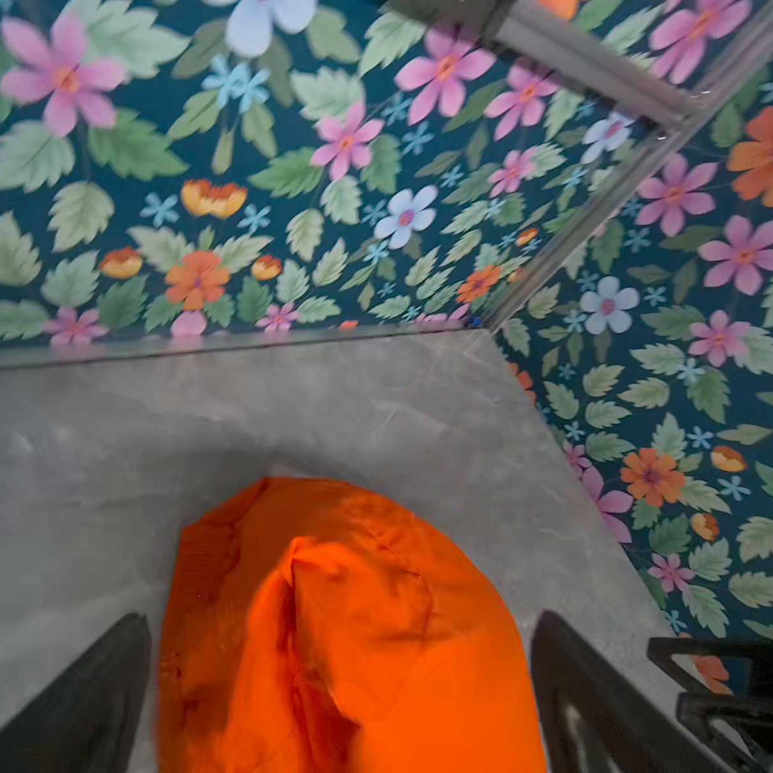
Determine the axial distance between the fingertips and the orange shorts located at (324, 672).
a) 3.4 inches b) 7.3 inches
a

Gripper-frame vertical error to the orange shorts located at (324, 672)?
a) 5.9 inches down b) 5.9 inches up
a

